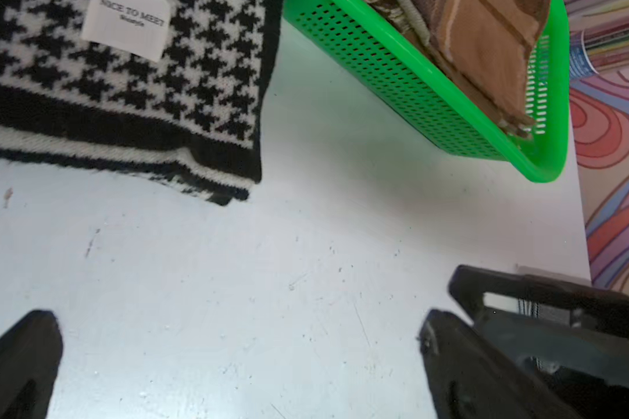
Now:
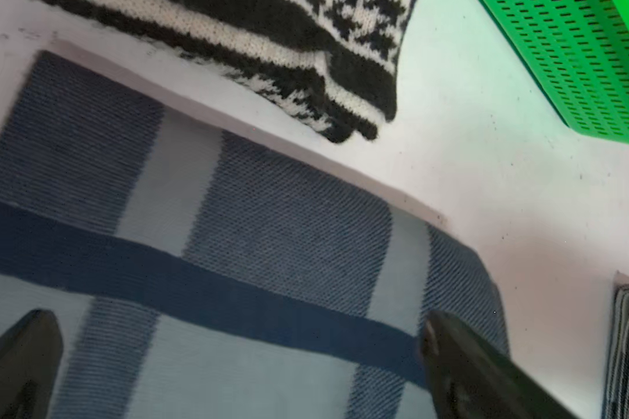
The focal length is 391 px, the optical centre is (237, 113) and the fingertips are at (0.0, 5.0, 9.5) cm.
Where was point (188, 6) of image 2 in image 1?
[71, 138]
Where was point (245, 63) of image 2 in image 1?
[122, 167]
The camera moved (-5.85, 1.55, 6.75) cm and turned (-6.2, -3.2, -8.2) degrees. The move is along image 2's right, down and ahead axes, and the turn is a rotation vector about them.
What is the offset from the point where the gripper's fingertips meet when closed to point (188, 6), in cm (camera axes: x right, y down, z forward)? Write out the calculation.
Match in image 1: (71, 138)
Lens distortion: small
Without the rotation = (71, 138) rotated by (6.2, 3.2, 8.2) degrees = (97, 74)
Shift in x = 97 - 188 = -91 px
Pixels from centre = 97 - 237 = -140 px
Depth = (focal length * move right - pixels from centre * move ahead) / shift = (391 * (-5.85) - (-140) * 6.75) / (-91) = (-2287.35 - (-945)) / (-91) = -1342.35 / (-91) = 14.8 cm
Right of the camera ≈ -1.8 cm
Down from the camera ≈ -3.8 cm
Offset = (right, down, depth) - fingertips = (-1.8, -3.8, 14.8) - (0.0, 5.0, 9.5) = (-1.8, -8.8, 5.3) cm
Between the fingers? no
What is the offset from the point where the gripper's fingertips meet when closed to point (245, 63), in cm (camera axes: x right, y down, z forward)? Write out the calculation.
Match in image 1: (122, 167)
Lens distortion: small
Without the rotation = (122, 167) rotated by (6.2, 3.2, 8.2) degrees = (143, 109)
Shift in x = 143 - 245 = -102 px
Pixels from centre = 143 - 237 = -94 px
Depth = (focal length * move right - pixels from centre * move ahead) / shift = (391 * (-5.85) - (-94) * 6.75) / (-102) = (-2287.35 - (-634.5)) / (-102) = -1652.85 / (-102) = 16.2 cm
Right of the camera = (x - centre x) * depth / focal length = (245 - 237) * 16.2 / 391 = 0.3 cm
Down from the camera = (y - centre y) * depth / focal length = (63 - 113) * 16.2 / 391 = -2.1 cm
Offset = (right, down, depth) - fingertips = (0.3, -2.1, 16.2) - (0.0, 5.0, 9.5) = (0.3, -7.1, 6.7) cm
Between the fingers? no
